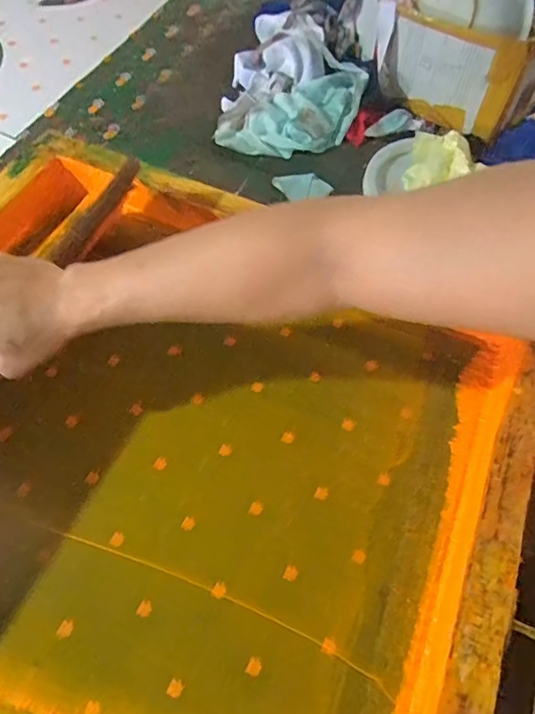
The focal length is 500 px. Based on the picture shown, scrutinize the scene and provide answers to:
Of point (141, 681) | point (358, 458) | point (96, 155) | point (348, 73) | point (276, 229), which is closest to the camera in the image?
point (276, 229)

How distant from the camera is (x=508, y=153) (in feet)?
2.246

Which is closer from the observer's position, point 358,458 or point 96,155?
point 358,458

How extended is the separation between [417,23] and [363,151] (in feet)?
0.532

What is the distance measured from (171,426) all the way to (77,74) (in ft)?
1.962

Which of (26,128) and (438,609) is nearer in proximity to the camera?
(438,609)

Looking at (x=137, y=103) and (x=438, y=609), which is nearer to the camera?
(x=438, y=609)

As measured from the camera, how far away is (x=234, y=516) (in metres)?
0.459

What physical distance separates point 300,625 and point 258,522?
0.090m

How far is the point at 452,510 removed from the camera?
18.37 inches

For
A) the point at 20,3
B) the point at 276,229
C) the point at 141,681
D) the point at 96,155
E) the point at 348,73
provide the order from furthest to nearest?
the point at 20,3 > the point at 348,73 > the point at 96,155 > the point at 141,681 > the point at 276,229

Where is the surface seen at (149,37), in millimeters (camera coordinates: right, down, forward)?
(-195, -526, 815)

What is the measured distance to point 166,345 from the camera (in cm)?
53.5

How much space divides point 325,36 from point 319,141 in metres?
0.159

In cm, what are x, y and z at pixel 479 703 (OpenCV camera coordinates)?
(15.4, 25.2, 36.2)

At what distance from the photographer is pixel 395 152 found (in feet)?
2.309

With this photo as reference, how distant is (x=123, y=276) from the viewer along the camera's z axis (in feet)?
1.250

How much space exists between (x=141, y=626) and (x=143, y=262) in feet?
0.982

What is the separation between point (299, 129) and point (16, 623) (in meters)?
0.649

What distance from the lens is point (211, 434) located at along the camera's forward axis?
19.67 inches

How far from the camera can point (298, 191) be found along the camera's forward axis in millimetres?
672

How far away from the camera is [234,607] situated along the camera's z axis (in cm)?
42.2

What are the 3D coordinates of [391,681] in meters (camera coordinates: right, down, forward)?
(0.100, 0.264, 0.405)
